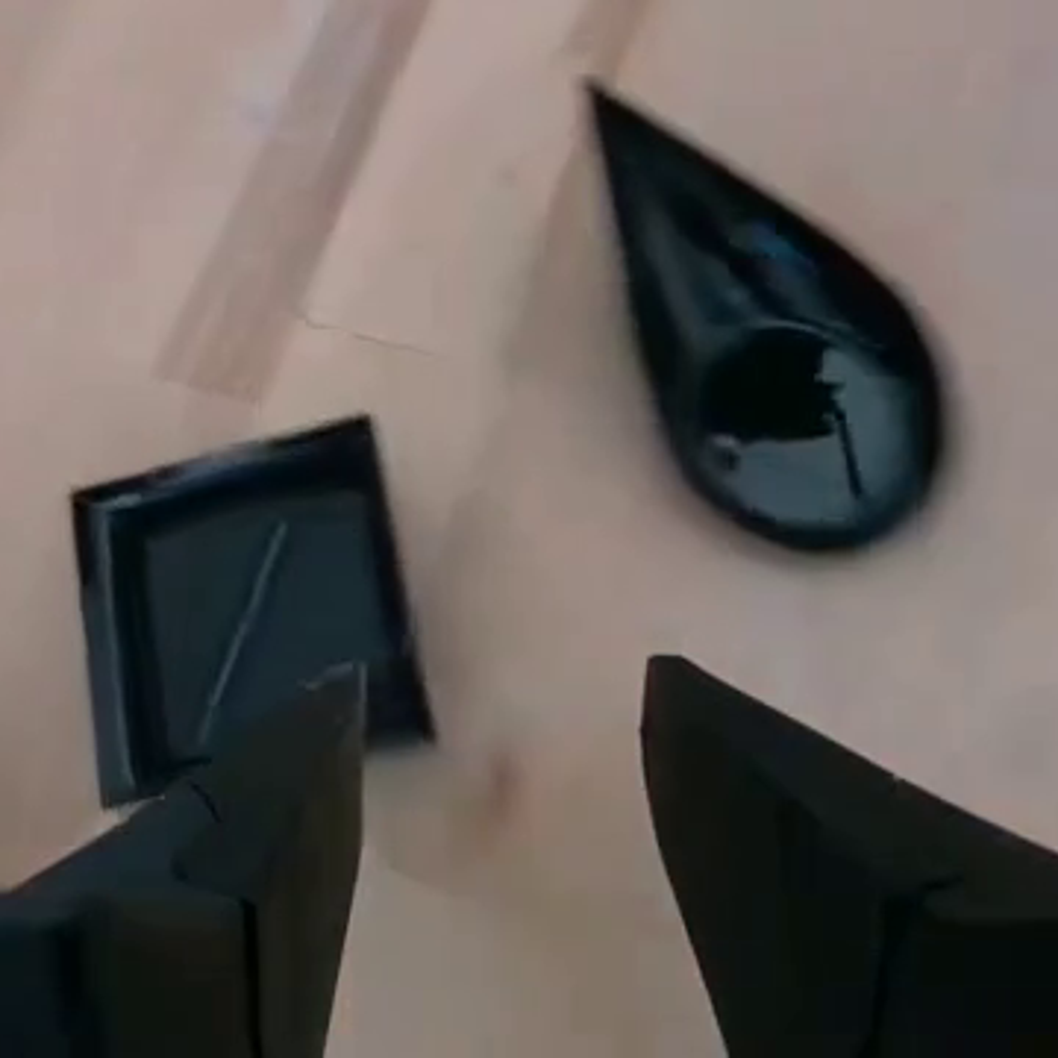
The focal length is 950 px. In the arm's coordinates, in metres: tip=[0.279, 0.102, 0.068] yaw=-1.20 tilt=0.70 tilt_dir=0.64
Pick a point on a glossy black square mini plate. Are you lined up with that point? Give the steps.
Glossy black square mini plate: at (239, 553)
Where the gripper would land, going straight down: (542, 752)
Gap right in the picture ≈ -0.057 m
Gap up in the picture ≈ 0.038 m
Picture right, in the arm's axes = (cos(yaw), sin(yaw)) = (cos(-1.20), sin(-1.20)) = (0.362, -0.932)
Picture up, in the arm's axes = (-sin(yaw), cos(yaw)) = (0.932, 0.362)
Move = gap right × picture right + gap up × picture up = -0.057 × (0.362, -0.932) + 0.038 × (0.932, 0.362) = (0.015, 0.067) m
Goal = tip + move = (0.279, 0.102) + (0.015, 0.067) = (0.294, 0.169) m
Length of the move = √(0.015² + 0.067²) = 0.069 m
Lined up (within 0.02 m)? 0.069 ≥ 0.02, so no
